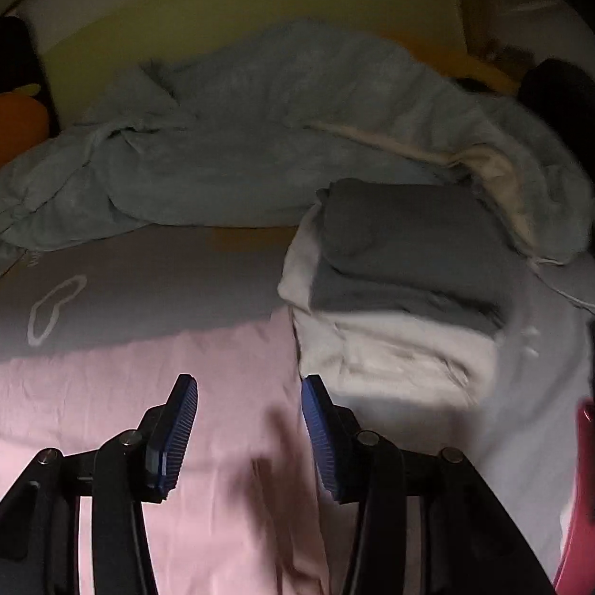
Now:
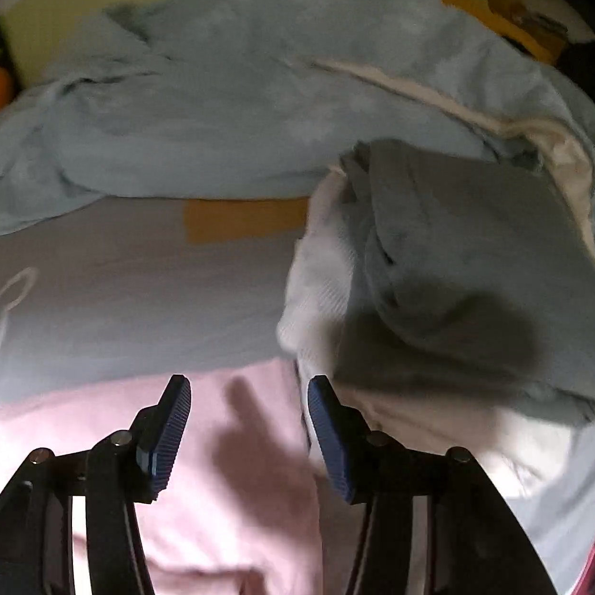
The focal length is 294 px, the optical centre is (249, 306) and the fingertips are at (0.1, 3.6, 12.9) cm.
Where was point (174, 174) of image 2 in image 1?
[206, 208]
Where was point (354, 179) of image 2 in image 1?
[324, 205]
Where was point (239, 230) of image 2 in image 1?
[253, 247]
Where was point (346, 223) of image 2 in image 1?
[317, 230]
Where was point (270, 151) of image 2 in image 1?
[274, 192]
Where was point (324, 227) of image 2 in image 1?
[306, 233]
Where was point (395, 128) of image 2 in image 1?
[363, 172]
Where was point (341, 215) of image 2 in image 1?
[315, 225]
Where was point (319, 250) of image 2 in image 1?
[302, 245]
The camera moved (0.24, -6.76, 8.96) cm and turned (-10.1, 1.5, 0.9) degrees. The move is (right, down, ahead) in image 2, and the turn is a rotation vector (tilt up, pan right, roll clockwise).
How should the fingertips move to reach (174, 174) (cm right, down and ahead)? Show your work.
Match in image 1: (206, 208)
Lens distortion: too large to triangulate
Depth by eye: about 26.1 cm
Right of the camera: about -7.4 cm
Down from the camera: about -13.0 cm
Offset = (right, down, depth) - fingertips = (-7.4, -13.0, 26.1) - (0.1, 3.6, 12.9) = (-7.5, -16.6, 13.2) cm
Between the fingers? no
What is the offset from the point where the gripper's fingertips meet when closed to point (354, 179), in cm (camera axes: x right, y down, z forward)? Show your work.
Match in image 1: (324, 205)
Lens distortion: large, but it mostly cancels out here
Corrected for the turn = (324, 205) rotated by (10.1, -1.5, -0.9) degrees = (319, 142)
Shift in y = 142 - 179 = -37 px
Pixels from centre = 142 - 306 = -164 px
Depth = (focal length * move down - pixels from centre * move ahead) / shift = (294 * (-6.76) - (-164) * 8.96) / (-37) = (-1987.44 - (-1469.44)) / (-37) = -518 / (-37) = 14.0 cm
Right of the camera: about 5.7 cm
Down from the camera: about -6.9 cm
Offset = (right, down, depth) - fingertips = (5.7, -6.9, 14.0) - (0.1, 3.6, 12.9) = (5.6, -10.5, 1.1) cm
Between the fingers? no
